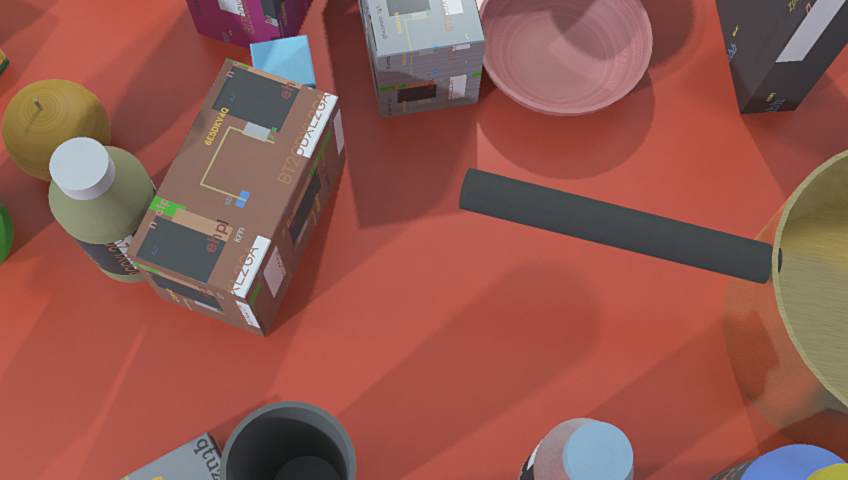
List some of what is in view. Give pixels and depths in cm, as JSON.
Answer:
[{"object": "bottle", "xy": [100, 201], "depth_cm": 52.3}]

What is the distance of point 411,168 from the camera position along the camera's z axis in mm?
640

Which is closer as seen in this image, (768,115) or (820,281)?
(820,281)

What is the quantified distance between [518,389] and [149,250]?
0.747ft

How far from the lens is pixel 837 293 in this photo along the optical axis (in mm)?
611

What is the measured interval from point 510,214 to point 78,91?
280 millimetres

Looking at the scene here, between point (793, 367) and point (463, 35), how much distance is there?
0.857 ft

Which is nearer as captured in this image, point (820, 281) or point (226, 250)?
point (226, 250)

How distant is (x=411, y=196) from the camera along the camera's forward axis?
63.3 cm

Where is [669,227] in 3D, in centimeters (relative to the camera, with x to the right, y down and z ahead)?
(12.7, -0.6, 51.5)

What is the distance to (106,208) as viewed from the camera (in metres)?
0.526

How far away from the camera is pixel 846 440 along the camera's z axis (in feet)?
1.746

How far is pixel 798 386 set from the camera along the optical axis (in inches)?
20.62

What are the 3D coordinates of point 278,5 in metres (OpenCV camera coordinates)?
(-0.090, -0.145, 0.613)

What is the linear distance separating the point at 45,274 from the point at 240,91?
0.568 feet

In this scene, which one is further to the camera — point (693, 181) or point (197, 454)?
point (693, 181)

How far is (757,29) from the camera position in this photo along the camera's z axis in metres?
0.617

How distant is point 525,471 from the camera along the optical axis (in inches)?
20.98
